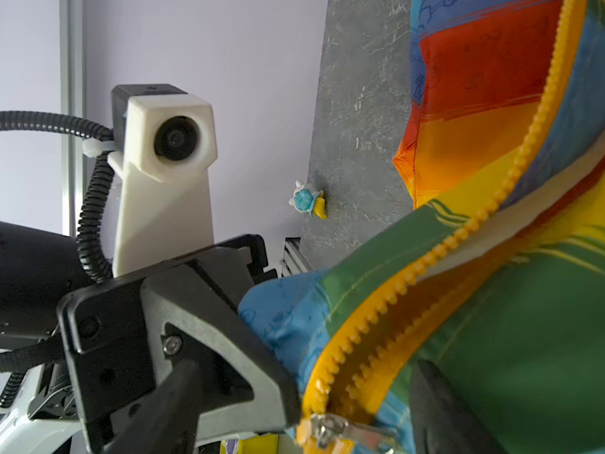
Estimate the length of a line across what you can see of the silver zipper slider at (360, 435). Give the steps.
Physical span ≈ 2.0 cm
Edge pixels: (311, 429), (396, 440)
Span in the image = sqrt((396 - 311)^2 + (440 - 429)^2) = 86 px
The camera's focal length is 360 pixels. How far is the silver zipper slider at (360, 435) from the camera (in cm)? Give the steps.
Depth = focal length * physical span / span in the image = 360 * 2.0 / 86 = 8.4 cm
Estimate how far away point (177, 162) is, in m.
0.140
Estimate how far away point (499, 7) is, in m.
0.225
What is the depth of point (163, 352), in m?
0.130
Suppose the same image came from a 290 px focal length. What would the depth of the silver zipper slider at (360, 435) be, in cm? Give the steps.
Depth = focal length * physical span / span in the image = 290 * 2.0 / 86 = 6.7 cm
